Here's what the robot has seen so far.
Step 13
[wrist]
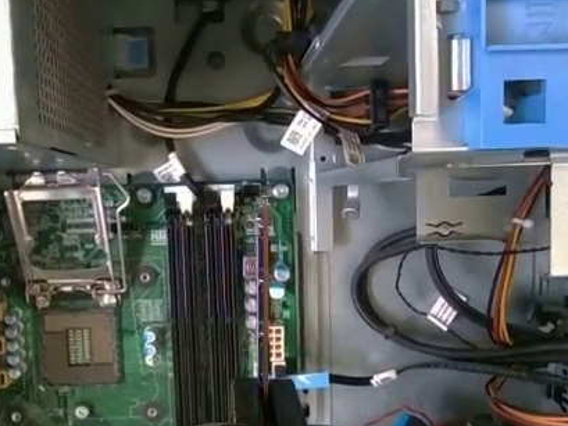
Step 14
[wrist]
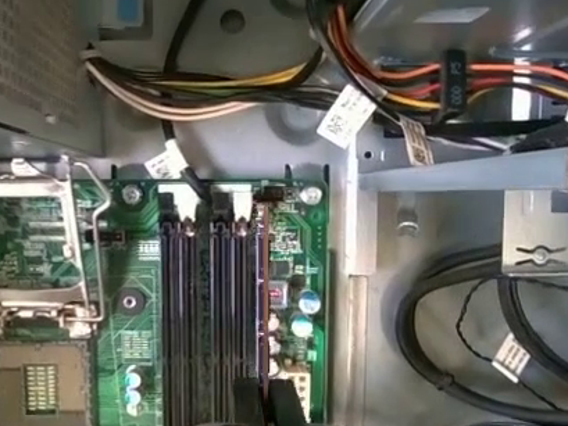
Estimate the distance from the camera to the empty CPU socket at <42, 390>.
Estimated at 8.4 inches.
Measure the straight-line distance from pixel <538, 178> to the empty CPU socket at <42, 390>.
Best guess: 7.8 inches.
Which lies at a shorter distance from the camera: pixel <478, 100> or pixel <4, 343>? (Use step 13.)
It's pixel <478, 100>.
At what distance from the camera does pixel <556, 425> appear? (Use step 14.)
8.9 inches from the camera.
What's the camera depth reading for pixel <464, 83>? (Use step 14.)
It's roughly 8.0 inches from the lens.
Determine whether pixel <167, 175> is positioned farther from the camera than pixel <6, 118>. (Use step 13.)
yes
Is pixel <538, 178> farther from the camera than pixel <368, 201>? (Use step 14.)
no
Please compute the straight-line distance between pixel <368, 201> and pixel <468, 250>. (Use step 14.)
My estimate is 1.9 inches.
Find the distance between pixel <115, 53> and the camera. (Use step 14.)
8.7 inches, roughly.
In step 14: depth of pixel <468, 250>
About 9.5 inches.
